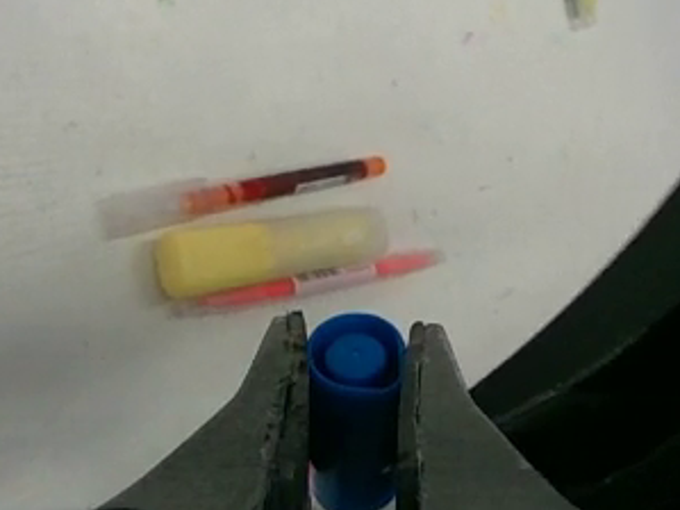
camera range to point <183, 431> = 0.328m
camera proximity point <239, 467> vs point <674, 21> = point <239, 467>
point <369, 85> depth value = 0.417m
measured depth of point <678, 114> = 0.668m
point <114, 379> camera range = 0.311m
